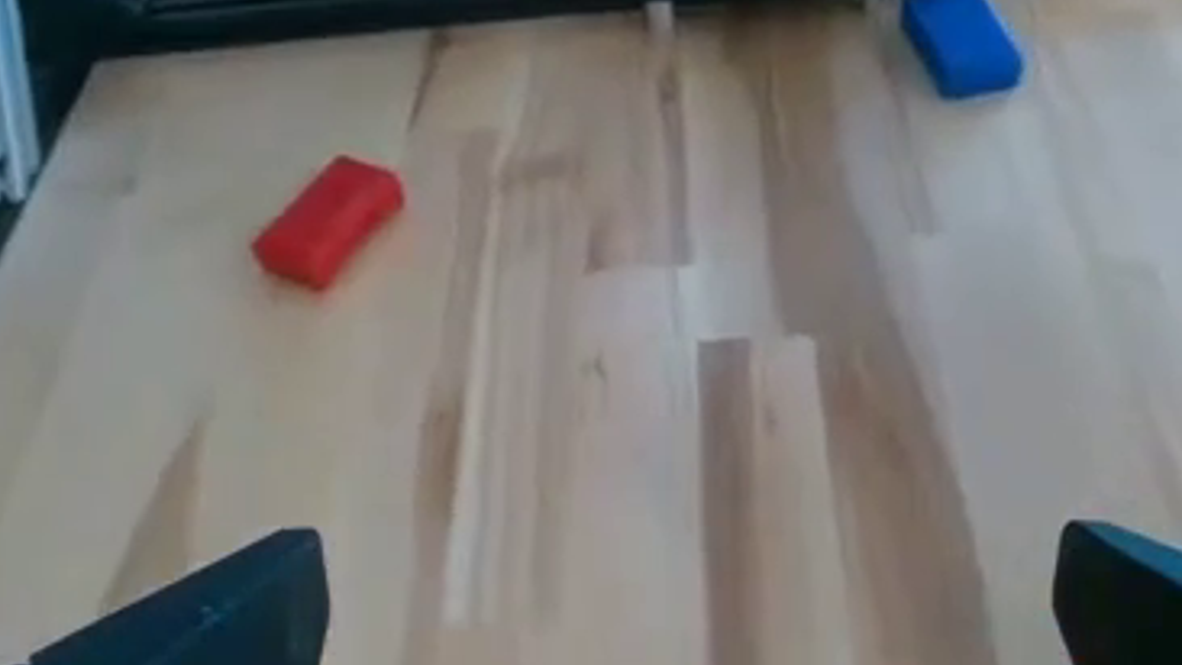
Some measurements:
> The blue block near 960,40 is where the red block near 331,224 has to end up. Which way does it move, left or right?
right
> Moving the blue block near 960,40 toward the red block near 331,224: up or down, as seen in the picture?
down
